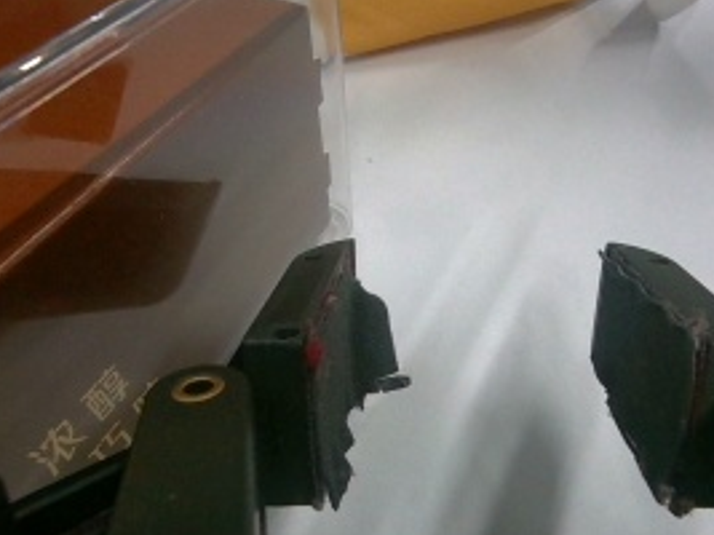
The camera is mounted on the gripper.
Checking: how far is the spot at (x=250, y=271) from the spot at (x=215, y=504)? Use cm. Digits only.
6
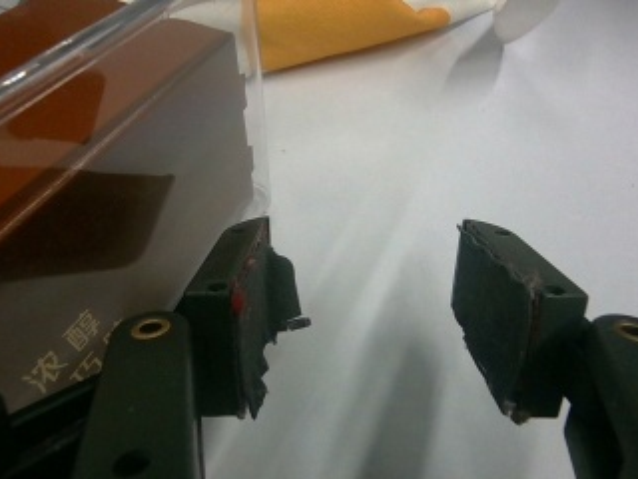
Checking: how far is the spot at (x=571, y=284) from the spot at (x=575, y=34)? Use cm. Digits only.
21
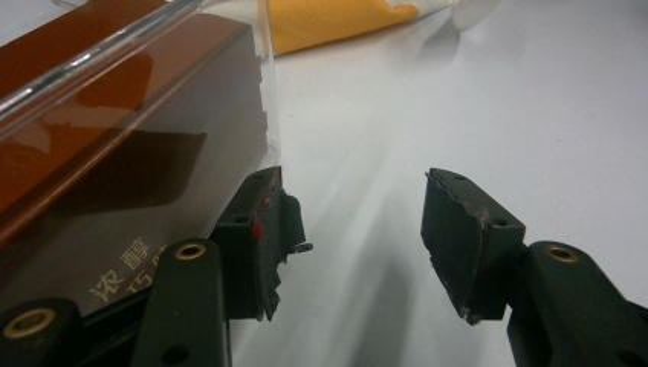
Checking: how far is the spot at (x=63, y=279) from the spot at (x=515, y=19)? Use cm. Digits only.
28
